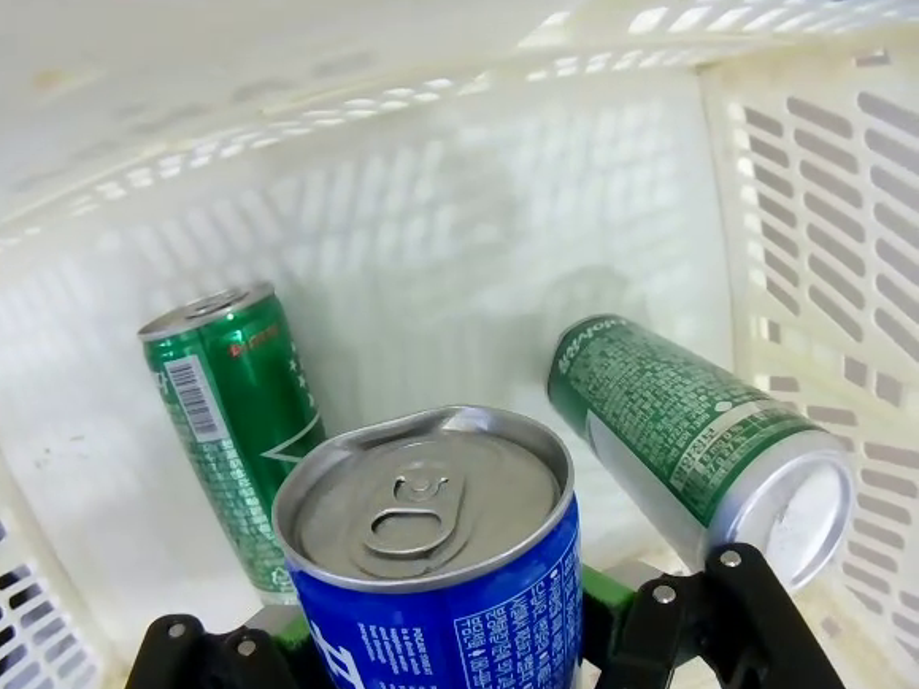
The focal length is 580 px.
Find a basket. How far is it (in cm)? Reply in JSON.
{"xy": [459, 169], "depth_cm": 21.1}
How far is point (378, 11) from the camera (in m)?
0.063
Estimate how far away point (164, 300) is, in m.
0.218
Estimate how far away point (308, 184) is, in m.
0.208
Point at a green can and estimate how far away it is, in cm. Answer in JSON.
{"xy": [223, 354], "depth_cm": 17.9}
